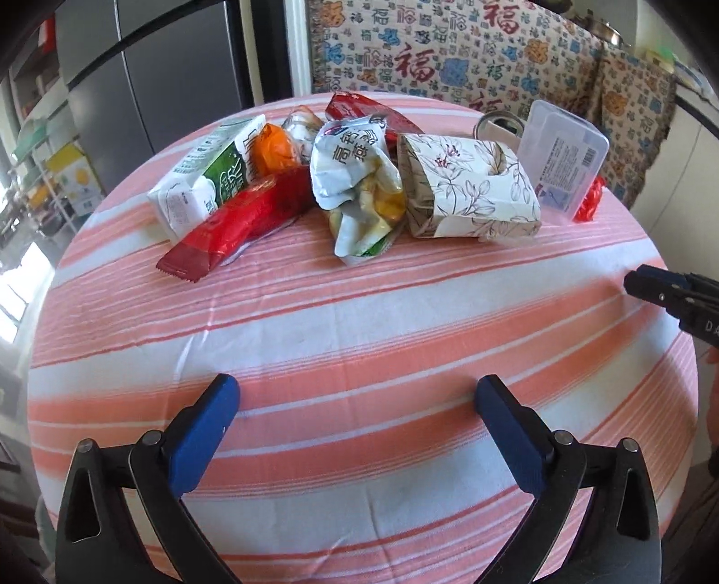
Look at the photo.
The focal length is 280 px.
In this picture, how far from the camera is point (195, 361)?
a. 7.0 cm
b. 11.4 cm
b

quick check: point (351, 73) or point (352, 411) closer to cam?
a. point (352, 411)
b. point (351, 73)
a

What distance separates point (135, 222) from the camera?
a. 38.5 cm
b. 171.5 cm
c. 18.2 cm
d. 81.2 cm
c

